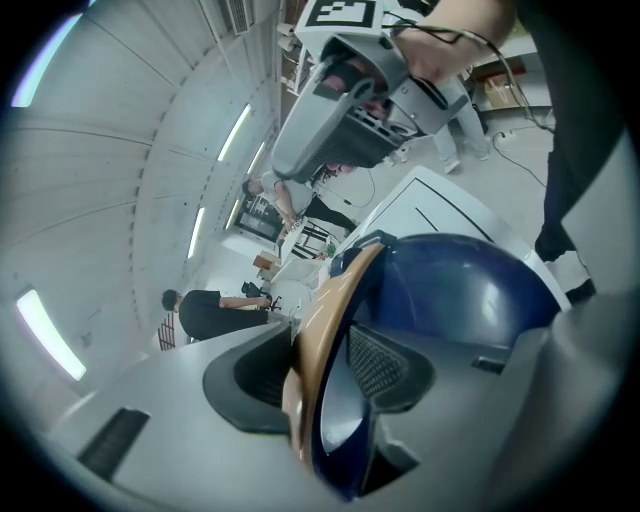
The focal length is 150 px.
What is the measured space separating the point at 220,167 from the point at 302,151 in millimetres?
4331

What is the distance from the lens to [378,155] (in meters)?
0.149

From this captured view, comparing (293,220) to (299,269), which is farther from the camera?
(293,220)

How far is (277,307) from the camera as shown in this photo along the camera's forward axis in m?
3.636

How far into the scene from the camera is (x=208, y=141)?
6.698 ft

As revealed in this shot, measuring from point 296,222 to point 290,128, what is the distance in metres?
1.739

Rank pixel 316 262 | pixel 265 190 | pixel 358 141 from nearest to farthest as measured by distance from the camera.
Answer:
pixel 358 141 → pixel 316 262 → pixel 265 190

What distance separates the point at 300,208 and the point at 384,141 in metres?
1.671

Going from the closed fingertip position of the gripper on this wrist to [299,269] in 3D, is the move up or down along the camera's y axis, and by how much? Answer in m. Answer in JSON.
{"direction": "down", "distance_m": 0.102}

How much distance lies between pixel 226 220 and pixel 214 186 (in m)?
1.543

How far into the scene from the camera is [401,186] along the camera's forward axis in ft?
1.626

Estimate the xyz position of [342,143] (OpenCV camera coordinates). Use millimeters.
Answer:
(25, -110, 134)

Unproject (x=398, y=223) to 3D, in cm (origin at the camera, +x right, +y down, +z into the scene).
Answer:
(26.8, -9.2, 46.6)

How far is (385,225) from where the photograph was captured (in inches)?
20.46

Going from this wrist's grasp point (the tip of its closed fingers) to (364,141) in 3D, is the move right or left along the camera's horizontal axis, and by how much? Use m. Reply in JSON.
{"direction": "right", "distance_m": 0.040}

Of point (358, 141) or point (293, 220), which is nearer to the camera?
point (358, 141)

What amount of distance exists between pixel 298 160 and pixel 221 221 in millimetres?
5655

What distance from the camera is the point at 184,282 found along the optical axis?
3517 millimetres

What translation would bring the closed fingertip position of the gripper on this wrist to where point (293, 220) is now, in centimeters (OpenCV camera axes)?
(-30.8, -42.2, 167.4)

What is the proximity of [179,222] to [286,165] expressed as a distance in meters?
3.672

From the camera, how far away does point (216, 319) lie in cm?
100.5

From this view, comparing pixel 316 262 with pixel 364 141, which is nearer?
pixel 364 141

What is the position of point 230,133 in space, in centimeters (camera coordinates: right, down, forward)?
(-158.9, -213.0, 208.2)

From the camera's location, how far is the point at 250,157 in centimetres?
431.7

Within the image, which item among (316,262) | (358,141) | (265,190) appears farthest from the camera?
(265,190)

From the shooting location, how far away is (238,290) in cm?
470.4

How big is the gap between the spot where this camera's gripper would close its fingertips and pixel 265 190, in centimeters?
182.7
